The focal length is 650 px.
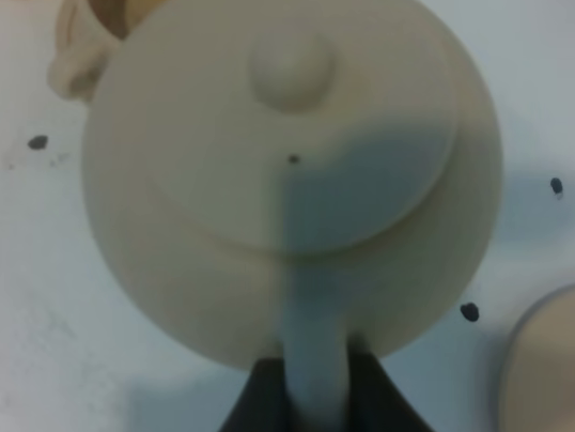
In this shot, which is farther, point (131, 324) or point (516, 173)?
point (516, 173)

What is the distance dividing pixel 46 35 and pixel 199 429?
0.16 meters

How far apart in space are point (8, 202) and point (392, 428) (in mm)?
196

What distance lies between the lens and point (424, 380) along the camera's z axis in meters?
0.27

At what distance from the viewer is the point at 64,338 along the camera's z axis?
23.7 centimetres

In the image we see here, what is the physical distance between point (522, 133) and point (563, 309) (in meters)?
0.09

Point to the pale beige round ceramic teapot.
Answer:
(294, 179)

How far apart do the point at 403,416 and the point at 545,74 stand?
0.27 meters

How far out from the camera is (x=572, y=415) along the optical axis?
256 millimetres

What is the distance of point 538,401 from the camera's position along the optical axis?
0.25m

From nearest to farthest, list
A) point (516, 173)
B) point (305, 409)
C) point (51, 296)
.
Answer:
point (305, 409) → point (51, 296) → point (516, 173)

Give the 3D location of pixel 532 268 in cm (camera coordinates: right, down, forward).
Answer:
(11.0, 2.4, 29.3)

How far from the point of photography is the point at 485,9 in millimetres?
320

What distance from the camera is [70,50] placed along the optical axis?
0.22 m

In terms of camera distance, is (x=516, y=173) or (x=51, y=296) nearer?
(x=51, y=296)

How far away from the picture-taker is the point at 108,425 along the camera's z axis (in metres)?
0.23

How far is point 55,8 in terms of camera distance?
0.862ft

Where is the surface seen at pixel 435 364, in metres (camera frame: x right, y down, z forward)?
(0.061, 0.061, 0.268)
